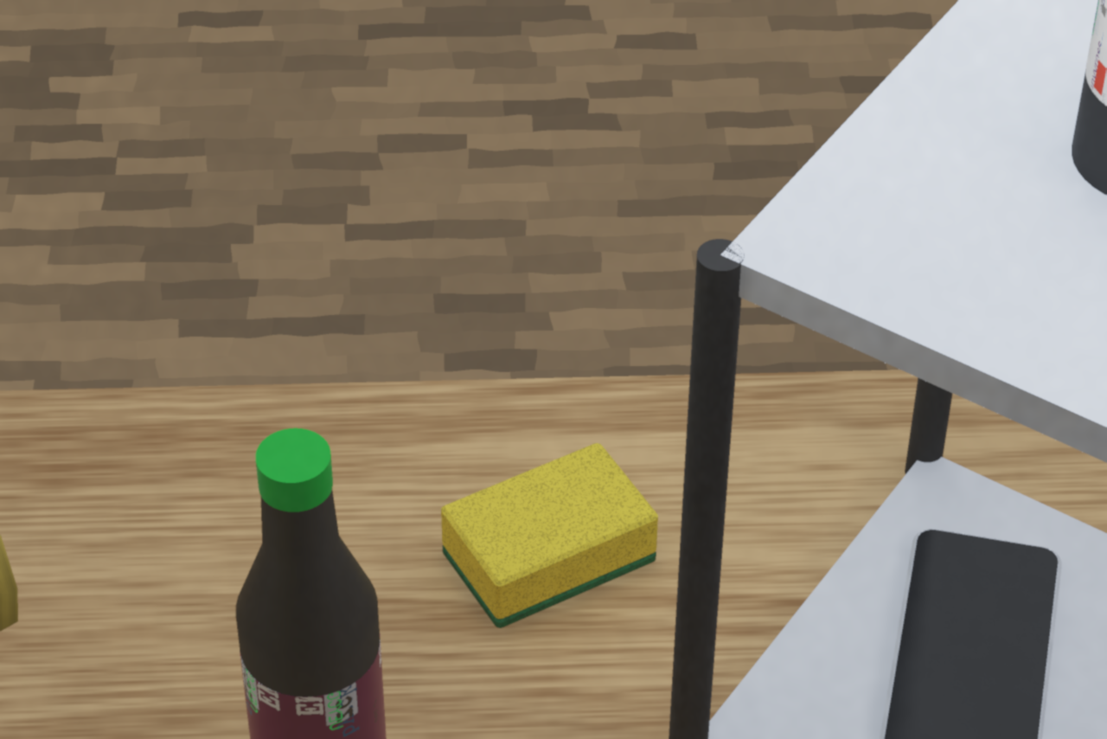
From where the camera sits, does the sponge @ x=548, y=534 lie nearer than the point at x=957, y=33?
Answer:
No
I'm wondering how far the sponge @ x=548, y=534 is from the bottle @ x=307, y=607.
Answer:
Approx. 0.7 feet
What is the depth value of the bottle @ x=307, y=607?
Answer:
Approx. 3.6 feet
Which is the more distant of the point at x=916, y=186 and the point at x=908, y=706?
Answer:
The point at x=908, y=706
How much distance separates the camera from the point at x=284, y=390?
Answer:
Approx. 4.7 feet
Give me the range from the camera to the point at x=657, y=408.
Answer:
Approx. 4.7 feet
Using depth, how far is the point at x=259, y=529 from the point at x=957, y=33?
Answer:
Approx. 1.5 feet
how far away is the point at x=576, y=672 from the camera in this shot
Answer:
Approx. 4.2 feet
